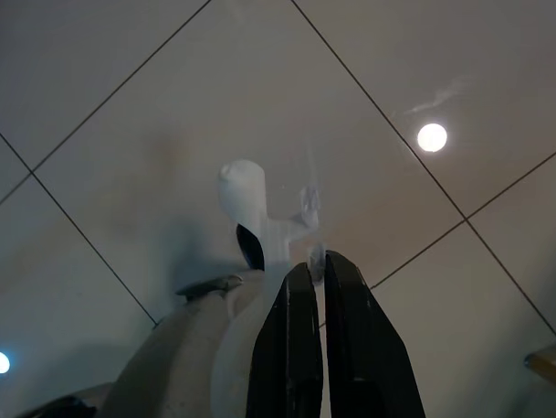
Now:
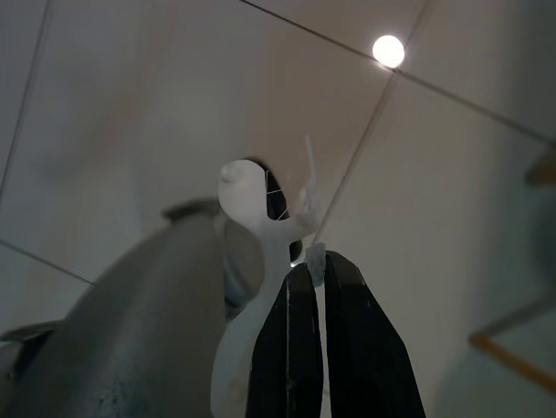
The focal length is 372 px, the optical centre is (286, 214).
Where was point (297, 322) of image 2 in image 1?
on the gripper
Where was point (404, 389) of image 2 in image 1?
on the gripper
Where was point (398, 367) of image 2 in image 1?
on the gripper
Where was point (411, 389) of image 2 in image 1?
on the gripper
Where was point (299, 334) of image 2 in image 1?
on the gripper
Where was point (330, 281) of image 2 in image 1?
on the gripper
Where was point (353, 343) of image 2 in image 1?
on the gripper
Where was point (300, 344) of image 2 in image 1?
on the gripper
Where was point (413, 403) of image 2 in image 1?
on the gripper
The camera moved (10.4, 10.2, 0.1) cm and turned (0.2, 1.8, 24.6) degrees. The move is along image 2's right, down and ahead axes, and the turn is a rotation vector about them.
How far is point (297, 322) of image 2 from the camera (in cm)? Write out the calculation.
Same point in image 1: it moves with the camera, so can't triangulate
Depth by eye ≈ 8.1 cm
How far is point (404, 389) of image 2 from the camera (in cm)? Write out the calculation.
Same point in image 1: it moves with the camera, so can't triangulate
Depth by eye ≈ 6.7 cm
